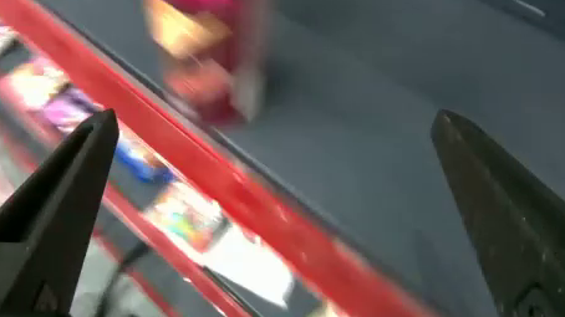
the surface at (x=308, y=57)/the surface at (x=352, y=169) farther from lens: the surface at (x=308, y=57)
the surface at (x=274, y=9) depth (from camera): 0.369 meters
the surface at (x=174, y=42) camera range: 0.210 meters
camera-to-surface at (x=115, y=285) distance: 1.089 meters
nearer of the surface at (x=380, y=224) and the surface at (x=182, y=199): the surface at (x=380, y=224)
Euclidean distance the surface at (x=352, y=169) to the surface at (x=115, y=285): 1.007 meters
